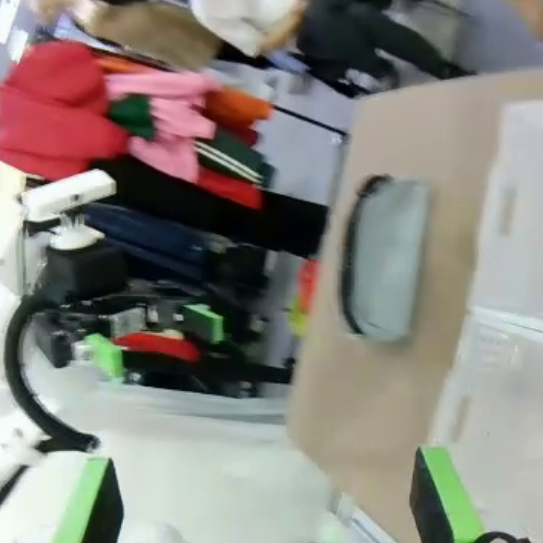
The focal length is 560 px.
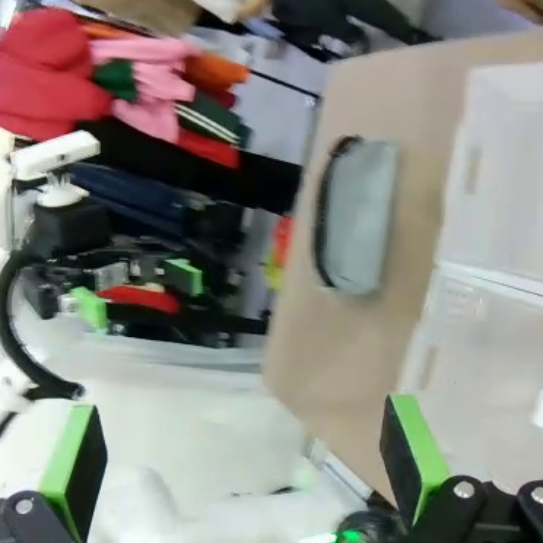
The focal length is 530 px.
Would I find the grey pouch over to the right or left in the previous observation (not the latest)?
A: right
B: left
A

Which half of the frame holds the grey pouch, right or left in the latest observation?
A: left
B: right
B

